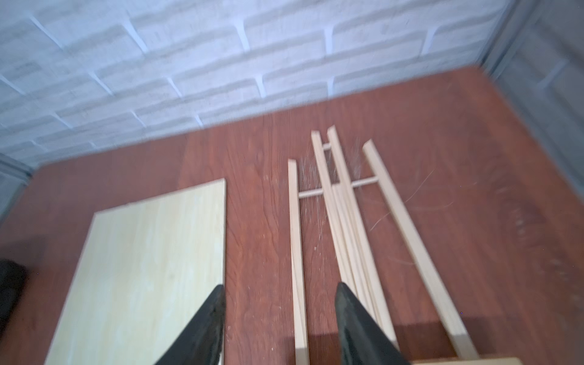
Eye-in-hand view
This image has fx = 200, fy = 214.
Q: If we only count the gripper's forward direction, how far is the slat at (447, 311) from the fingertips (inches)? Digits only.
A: 3.1
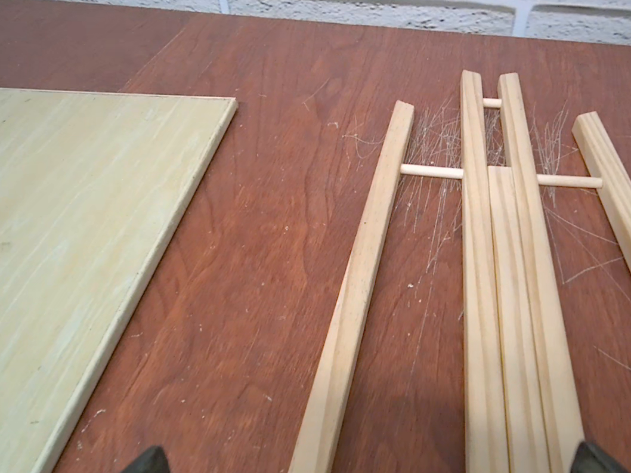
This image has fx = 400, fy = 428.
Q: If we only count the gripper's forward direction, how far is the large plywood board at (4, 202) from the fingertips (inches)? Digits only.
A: 6.6
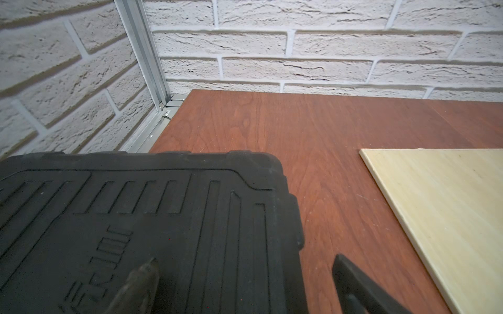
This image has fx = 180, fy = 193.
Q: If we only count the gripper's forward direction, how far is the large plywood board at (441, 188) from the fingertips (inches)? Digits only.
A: 4.8
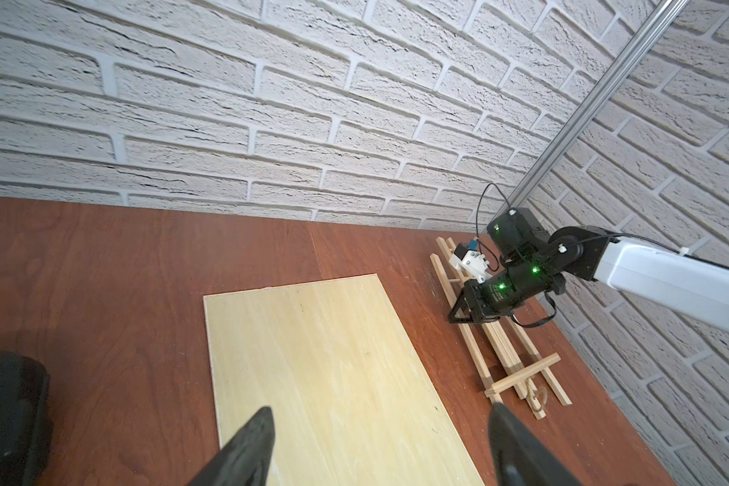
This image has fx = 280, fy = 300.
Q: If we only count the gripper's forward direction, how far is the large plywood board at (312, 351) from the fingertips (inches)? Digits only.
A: 9.7
